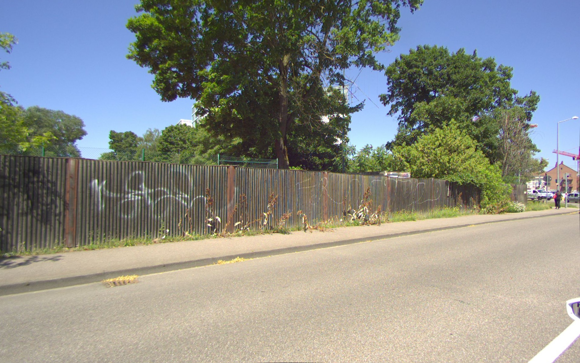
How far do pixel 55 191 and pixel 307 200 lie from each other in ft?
24.4

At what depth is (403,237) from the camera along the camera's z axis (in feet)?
31.3

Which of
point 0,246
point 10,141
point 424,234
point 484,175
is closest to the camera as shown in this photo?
point 0,246

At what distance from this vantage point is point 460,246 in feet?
26.3

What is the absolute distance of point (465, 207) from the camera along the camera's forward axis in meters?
19.1

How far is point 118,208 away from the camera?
24.7ft

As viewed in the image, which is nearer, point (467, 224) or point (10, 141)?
point (10, 141)

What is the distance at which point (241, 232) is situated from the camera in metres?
9.28

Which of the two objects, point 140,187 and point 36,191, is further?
point 140,187

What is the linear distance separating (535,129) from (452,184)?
13.5 meters

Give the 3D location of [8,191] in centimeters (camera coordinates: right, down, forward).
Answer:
(-608, 15, 638)

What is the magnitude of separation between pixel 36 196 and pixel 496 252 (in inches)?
426

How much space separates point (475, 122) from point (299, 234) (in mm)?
24455

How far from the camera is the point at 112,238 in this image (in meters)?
7.33

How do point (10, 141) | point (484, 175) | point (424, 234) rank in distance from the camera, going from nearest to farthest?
1. point (10, 141)
2. point (424, 234)
3. point (484, 175)

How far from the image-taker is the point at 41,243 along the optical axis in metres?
6.67

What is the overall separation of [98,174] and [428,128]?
24377 mm

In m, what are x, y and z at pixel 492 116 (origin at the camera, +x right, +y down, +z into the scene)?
(19.16, -6.20, 28.45)

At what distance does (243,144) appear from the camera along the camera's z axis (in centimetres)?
2086

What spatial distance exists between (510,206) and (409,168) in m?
7.13

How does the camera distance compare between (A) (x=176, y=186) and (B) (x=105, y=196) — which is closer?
(B) (x=105, y=196)

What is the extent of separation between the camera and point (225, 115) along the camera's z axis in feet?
53.2

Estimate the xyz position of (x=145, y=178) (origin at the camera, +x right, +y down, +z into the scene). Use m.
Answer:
(-3.93, -0.14, 7.96)
